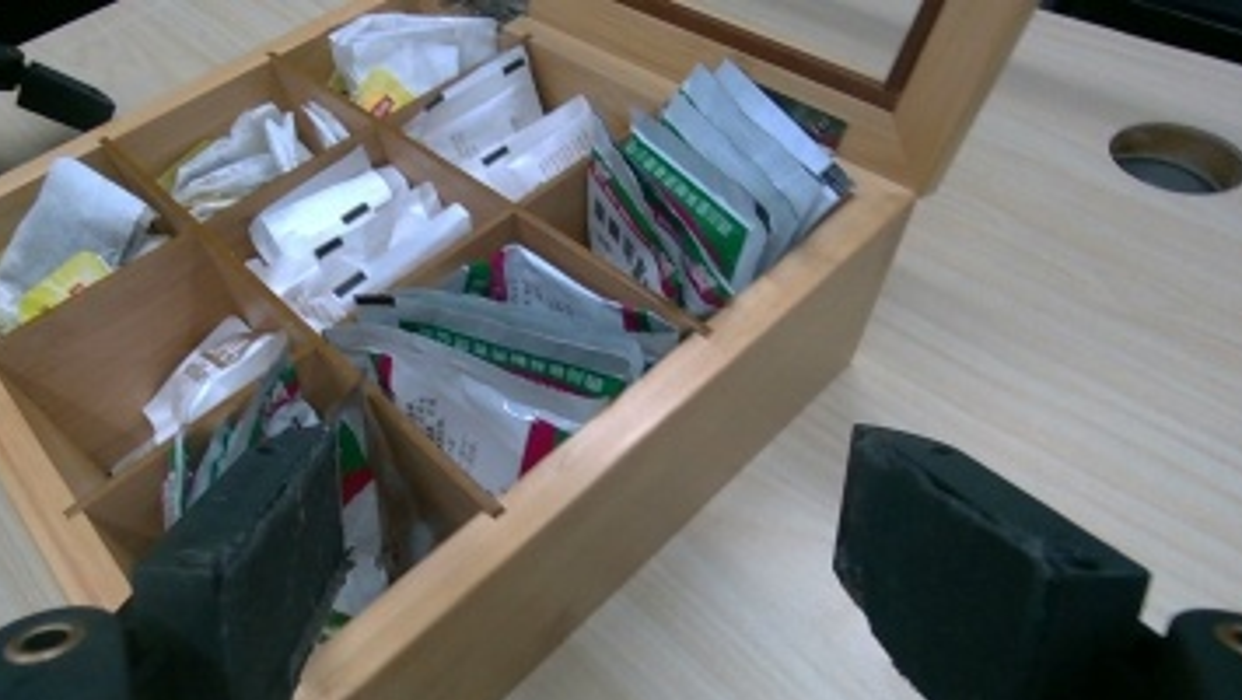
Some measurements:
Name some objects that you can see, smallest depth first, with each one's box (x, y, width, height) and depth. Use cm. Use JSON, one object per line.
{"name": "green tea bag packet", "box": [325, 392, 67, 242], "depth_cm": 18.7}
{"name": "green tea bag packet", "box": [357, 290, 287, 109], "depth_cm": 18.7}
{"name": "green tea bag packet", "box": [325, 326, 280, 168], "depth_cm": 19.1}
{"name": "green tea bag packet", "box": [623, 116, 143, 199], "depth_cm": 20.3}
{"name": "green tea bag packet", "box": [444, 245, 235, 119], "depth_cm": 21.6}
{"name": "green tea bag packet", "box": [588, 119, 98, 185], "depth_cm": 21.7}
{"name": "green tea bag packet", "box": [714, 60, 140, 174], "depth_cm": 21.9}
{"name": "white tea bag packet", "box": [143, 315, 144, 129], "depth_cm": 22.1}
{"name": "green tea bag packet", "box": [661, 94, 140, 179], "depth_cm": 22.4}
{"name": "white tea bag packet", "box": [248, 168, 161, 105], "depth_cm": 24.3}
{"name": "white tea bag packet", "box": [462, 94, 133, 106], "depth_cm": 25.9}
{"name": "green tea bag packet", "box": [406, 46, 140, 115], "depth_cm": 27.3}
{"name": "white tea bag packet", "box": [329, 14, 168, 102], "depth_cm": 28.5}

